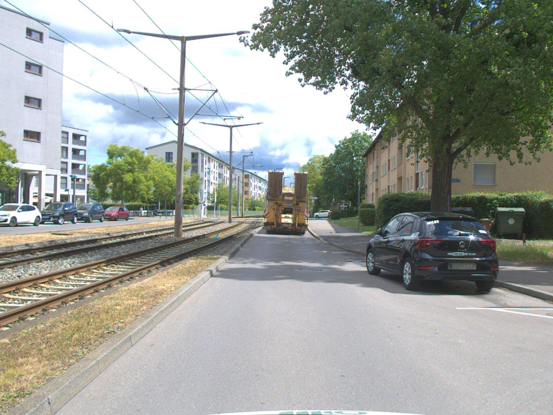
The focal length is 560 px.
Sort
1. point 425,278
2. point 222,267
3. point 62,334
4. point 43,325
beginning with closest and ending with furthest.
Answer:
point 62,334
point 43,325
point 425,278
point 222,267

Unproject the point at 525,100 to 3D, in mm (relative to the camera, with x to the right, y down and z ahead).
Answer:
(7934, -3254, 17517)

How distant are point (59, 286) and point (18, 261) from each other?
148 inches

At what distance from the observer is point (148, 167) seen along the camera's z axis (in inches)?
2516

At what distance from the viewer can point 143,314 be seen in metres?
7.41

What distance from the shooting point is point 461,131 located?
2225cm

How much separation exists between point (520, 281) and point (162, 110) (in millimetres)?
21164

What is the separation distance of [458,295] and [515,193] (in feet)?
67.1

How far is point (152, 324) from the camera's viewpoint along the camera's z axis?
688 centimetres

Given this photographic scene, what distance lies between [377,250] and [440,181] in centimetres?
1224

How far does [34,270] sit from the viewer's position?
45.8ft

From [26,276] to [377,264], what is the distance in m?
8.06

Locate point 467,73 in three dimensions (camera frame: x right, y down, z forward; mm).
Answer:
(6207, -4151, 17887)

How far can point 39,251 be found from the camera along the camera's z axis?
1910cm

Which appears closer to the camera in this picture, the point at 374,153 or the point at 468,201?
the point at 468,201

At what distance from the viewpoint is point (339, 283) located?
37.1 ft

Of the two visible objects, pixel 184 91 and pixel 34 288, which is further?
pixel 184 91

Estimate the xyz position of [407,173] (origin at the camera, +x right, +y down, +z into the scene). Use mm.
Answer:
(11348, -2806, 48011)

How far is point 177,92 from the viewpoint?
28329 mm

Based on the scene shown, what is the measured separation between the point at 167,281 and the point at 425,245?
493 centimetres

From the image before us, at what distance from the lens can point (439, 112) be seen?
20108 millimetres

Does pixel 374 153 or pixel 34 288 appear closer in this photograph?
pixel 34 288

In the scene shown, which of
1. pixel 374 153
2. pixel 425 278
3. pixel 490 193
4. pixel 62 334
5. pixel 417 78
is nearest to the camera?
pixel 62 334
